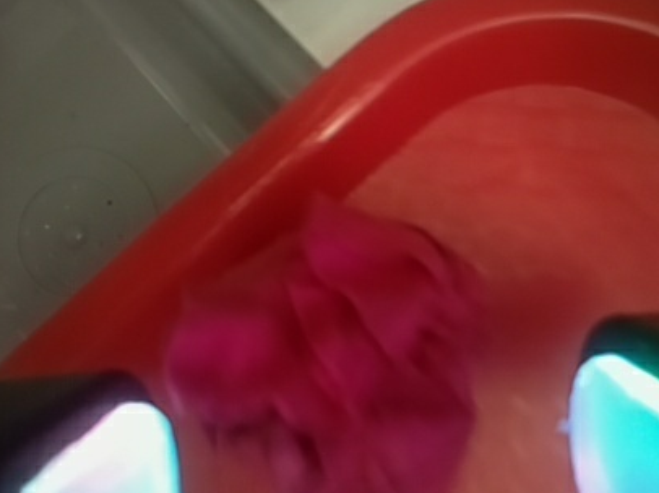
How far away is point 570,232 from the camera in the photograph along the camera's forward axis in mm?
98

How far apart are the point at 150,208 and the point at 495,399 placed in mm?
113

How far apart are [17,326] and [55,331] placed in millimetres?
95

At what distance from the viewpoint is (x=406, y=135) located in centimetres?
10.0

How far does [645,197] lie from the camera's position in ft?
0.317

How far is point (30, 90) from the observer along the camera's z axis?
170 mm

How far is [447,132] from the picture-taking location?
101 mm

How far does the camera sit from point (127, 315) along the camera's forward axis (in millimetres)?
90

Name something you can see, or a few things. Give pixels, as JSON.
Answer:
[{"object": "red paper", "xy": [343, 377]}]

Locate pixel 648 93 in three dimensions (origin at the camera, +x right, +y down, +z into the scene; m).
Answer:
(0.060, -0.029, 0.094)

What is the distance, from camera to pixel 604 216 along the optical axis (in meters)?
0.098

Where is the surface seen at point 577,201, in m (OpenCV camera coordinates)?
(0.047, -0.008, 0.098)

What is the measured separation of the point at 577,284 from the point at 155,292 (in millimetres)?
76

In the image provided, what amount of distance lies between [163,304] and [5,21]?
0.138m

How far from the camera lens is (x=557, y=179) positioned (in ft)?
0.324
